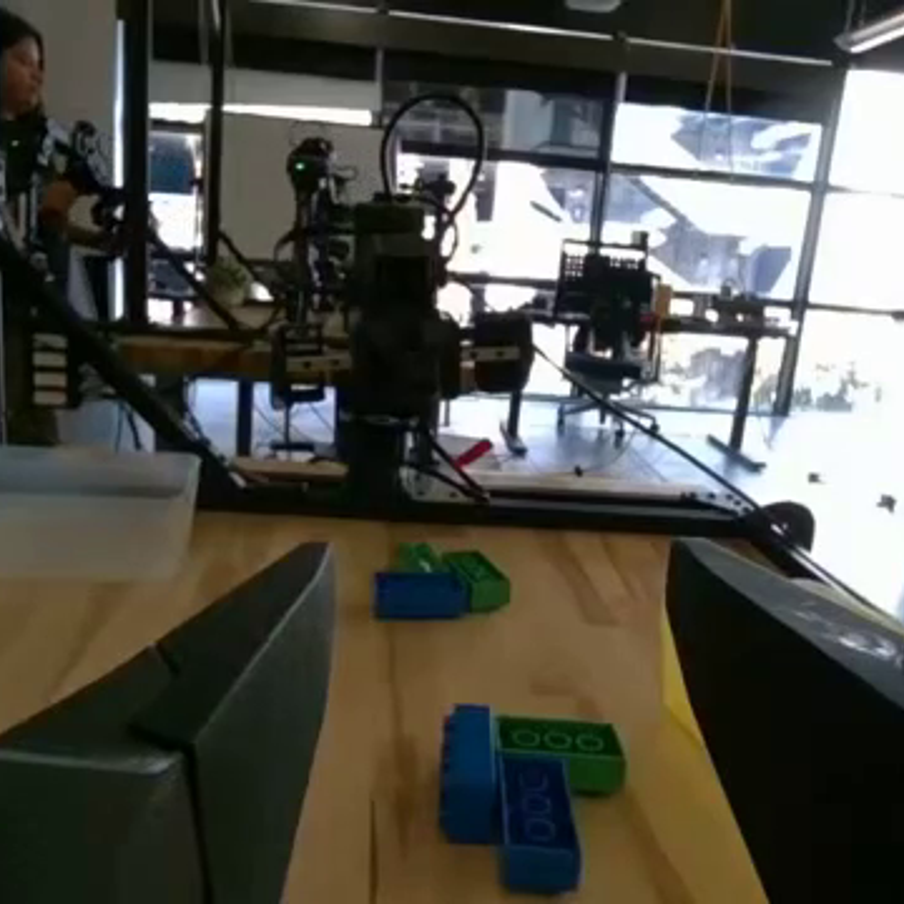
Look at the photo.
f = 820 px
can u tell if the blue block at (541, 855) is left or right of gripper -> Right, as far as I can tell.
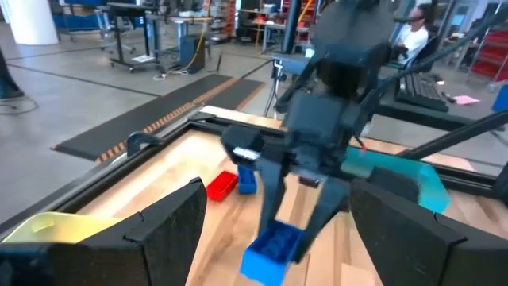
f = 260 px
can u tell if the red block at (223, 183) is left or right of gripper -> Left, as far as I can tell.
